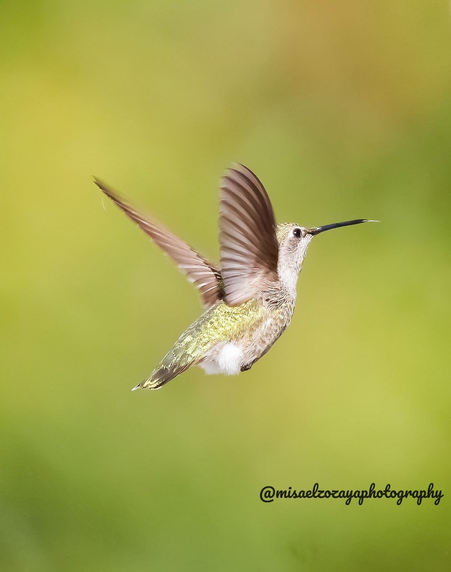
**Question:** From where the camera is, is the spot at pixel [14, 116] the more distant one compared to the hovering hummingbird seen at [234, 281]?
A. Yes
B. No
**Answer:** A.

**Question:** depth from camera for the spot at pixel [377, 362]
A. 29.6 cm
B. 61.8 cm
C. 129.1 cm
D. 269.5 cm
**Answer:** A.

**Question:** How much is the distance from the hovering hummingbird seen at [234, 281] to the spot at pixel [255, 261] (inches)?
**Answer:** 0.4 in

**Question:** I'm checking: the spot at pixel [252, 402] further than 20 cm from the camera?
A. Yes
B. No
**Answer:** A.

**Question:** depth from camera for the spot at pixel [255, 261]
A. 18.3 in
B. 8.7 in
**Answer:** B.

